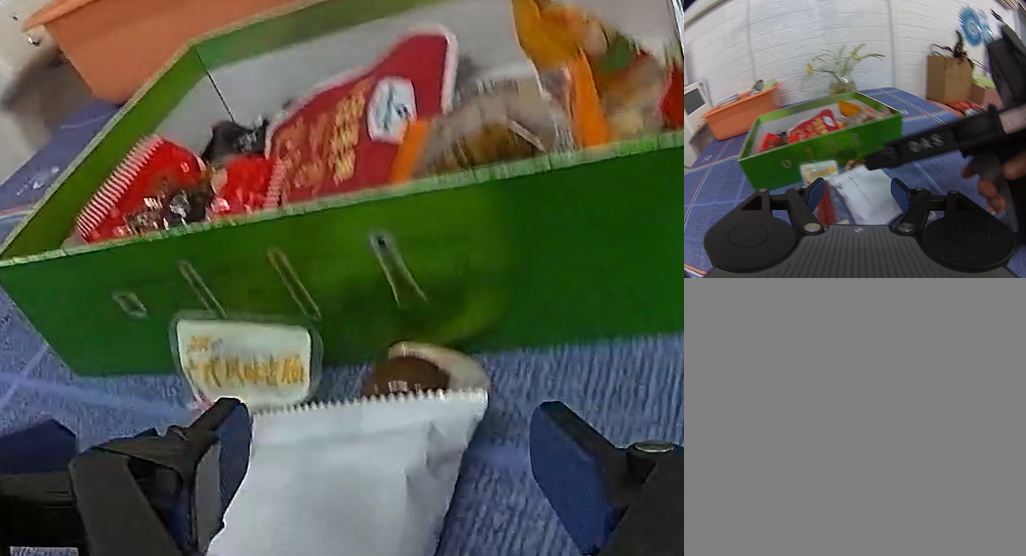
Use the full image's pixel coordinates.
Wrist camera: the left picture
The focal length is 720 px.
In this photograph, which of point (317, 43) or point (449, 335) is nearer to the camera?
point (449, 335)

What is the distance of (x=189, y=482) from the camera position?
0.099 m

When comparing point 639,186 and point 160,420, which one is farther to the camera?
point 160,420

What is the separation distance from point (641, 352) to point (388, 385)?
78 mm

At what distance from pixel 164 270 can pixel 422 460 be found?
0.112 m

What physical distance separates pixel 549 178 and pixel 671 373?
0.231 ft

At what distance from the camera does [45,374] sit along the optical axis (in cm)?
34.3

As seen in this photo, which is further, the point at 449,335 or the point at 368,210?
the point at 449,335

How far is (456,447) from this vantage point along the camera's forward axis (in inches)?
7.80

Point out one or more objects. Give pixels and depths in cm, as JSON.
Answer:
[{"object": "white packet", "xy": [351, 498], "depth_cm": 19.1}, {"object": "brown round snack", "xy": [421, 375], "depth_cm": 22.2}, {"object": "green box", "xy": [391, 272], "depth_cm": 21.6}, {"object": "small yellow-white packet", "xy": [248, 361], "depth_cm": 25.1}]

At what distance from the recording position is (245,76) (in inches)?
16.98

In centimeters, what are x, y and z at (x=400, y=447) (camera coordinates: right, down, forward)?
(1.6, 4.7, 19.9)

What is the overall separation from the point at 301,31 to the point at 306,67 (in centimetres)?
2.3

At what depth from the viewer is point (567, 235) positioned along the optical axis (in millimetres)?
188

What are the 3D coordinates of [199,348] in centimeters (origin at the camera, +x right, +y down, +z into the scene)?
(-5.1, 2.5, 26.0)

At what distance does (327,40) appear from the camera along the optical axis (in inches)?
15.65

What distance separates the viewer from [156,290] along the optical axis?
0.848 feet

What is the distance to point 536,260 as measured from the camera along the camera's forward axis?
19.7cm
